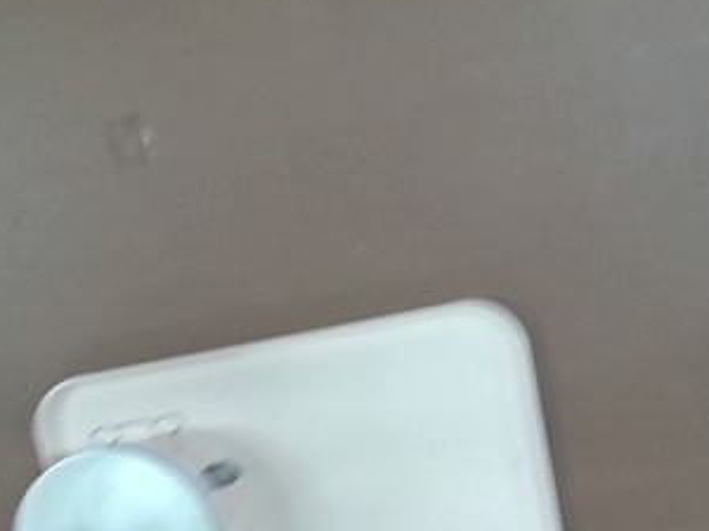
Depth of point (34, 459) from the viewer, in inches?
approx. 22.6 inches

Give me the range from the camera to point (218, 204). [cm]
approx. 55.0 centimetres

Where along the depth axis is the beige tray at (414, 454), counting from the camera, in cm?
approx. 54.6 centimetres

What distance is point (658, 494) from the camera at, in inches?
approx. 21.1 inches

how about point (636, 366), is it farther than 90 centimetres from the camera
no

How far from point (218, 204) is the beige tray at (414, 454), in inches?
approx. 7.5 inches

